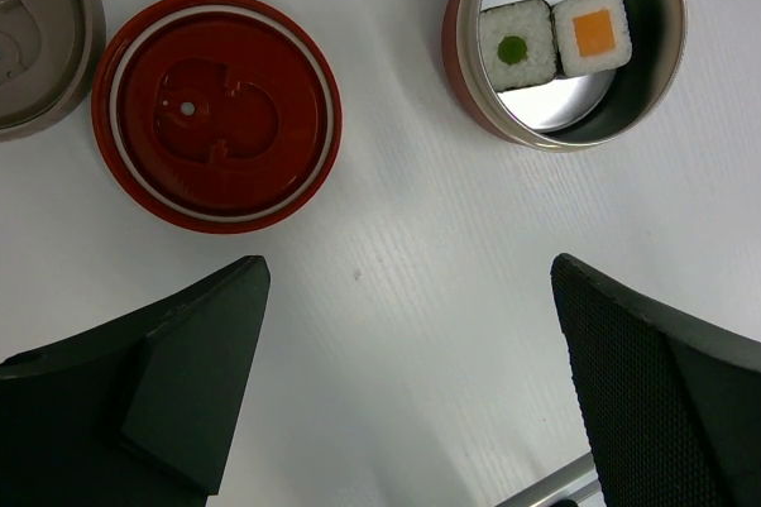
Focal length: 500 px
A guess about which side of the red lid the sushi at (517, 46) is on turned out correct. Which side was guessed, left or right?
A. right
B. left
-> A
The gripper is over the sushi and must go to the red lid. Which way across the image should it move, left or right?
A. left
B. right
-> A
